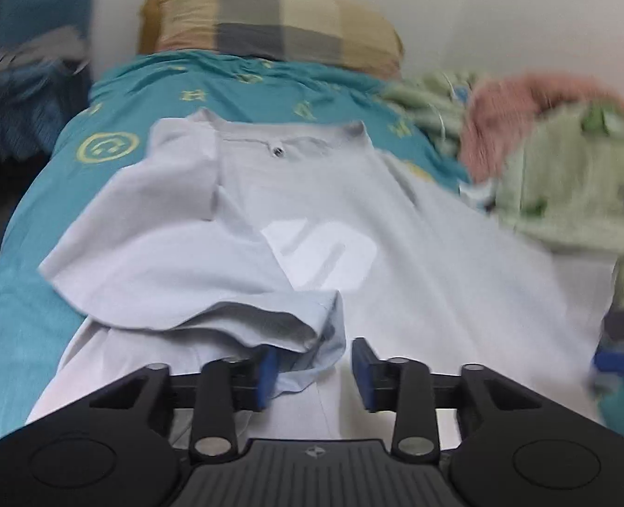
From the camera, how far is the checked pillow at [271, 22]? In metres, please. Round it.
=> 0.74 meters
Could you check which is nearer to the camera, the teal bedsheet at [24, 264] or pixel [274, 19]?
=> the teal bedsheet at [24, 264]
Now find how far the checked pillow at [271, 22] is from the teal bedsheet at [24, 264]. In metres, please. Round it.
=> 0.82 meters
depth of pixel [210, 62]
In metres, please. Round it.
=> 0.64 meters
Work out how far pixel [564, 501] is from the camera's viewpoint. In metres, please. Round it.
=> 0.03 meters
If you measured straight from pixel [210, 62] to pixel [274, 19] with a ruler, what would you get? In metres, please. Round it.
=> 0.25 meters
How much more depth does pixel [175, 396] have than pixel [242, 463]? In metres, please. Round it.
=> 0.03 meters
